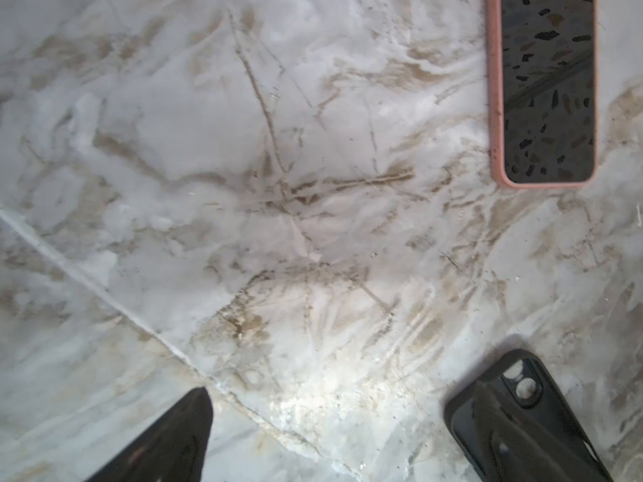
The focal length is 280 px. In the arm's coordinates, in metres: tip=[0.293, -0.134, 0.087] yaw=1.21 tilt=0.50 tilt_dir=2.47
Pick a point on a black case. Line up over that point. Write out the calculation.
Black case: pixel (529, 397)
Where the gripper would land: (318, 333)
Error right in the image ≈ 0.149 m
Error up in the image ≈ -0.050 m
Image right, in the arm's axes = (cos(yaw), sin(yaw)) = (cos(1.21), sin(1.21)) = (0.353, 0.936)
Image up, in the arm's axes = (-sin(yaw), cos(yaw)) = (-0.936, 0.353)
Move = error right × image right + error up × image up = 0.149 × (0.353, 0.936) + (-0.050) × (-0.936, 0.353) = (0.099, 0.122) m
Goal = tip + move = (0.293, -0.134) + (0.099, 0.122) = (0.392, -0.012) m
Distance to move = √(0.099² + 0.122²) = 0.157 m
Lined up already (within 0.02 m)? 0.157 ≥ 0.02, so no
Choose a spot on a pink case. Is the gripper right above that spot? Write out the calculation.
Pink case: pixel (546, 79)
Where the gripper would land: (318, 333)
Error right in the image ≈ 0.148 m
Error up in the image ≈ 0.152 m
Image right, in the arm's axes = (cos(yaw), sin(yaw)) = (cos(1.21), sin(1.21)) = (0.353, 0.936)
Image up, in the arm's axes = (-sin(yaw), cos(yaw)) = (-0.936, 0.353)
Move = error right × image right + error up × image up = 0.148 × (0.353, 0.936) + 0.152 × (-0.936, 0.353) = (-0.090, 0.192) m
Goal = tip + move = (0.293, -0.134) + (-0.090, 0.192) = (0.203, 0.058) m
Distance to move = √((-0.090)² + 0.192²) = 0.212 m
Lined up (within 0.02 m)? 0.212 ≥ 0.02, so no
